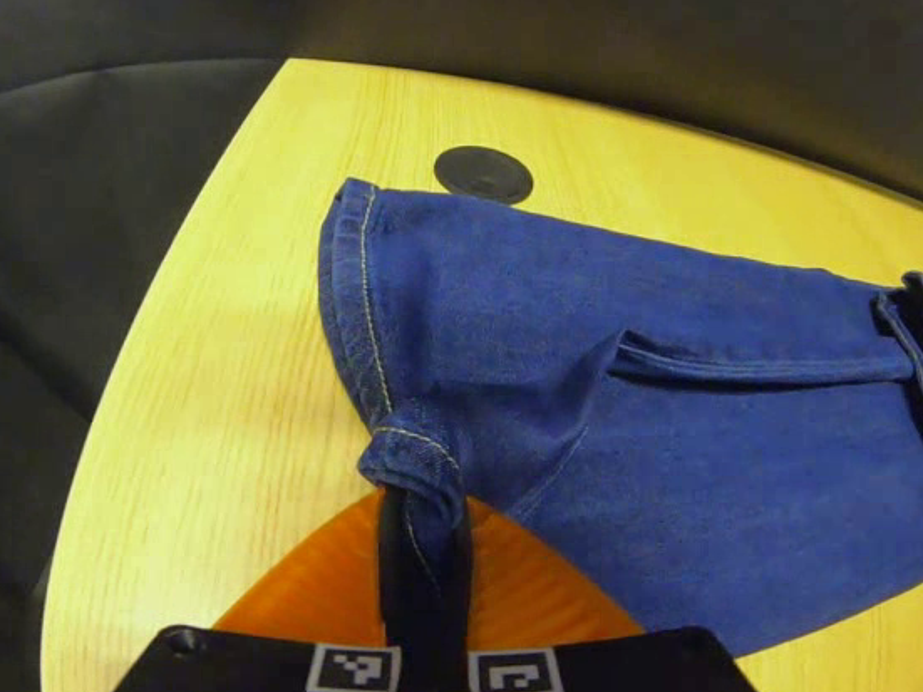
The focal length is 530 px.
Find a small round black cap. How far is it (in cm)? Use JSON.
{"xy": [484, 173], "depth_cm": 28.8}
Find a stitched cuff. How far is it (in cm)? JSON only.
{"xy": [416, 459], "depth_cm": 13.7}
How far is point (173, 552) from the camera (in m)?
0.127
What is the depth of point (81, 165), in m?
0.362
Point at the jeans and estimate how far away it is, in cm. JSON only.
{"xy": [709, 426], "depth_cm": 18.0}
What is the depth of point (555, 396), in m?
0.174
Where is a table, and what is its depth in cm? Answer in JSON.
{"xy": [206, 459], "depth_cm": 15.2}
